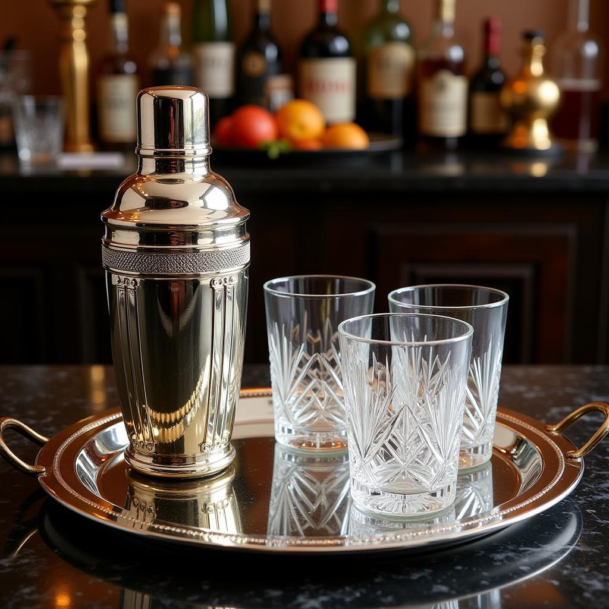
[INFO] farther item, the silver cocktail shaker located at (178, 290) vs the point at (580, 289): The point at (580, 289)
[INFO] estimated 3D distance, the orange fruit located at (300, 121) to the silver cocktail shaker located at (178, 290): 1.0 meters
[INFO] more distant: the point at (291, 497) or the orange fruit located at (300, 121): The orange fruit located at (300, 121)
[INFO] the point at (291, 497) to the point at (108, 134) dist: 1.2 meters
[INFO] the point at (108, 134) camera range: 2.0 meters
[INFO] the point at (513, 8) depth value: 2.1 meters
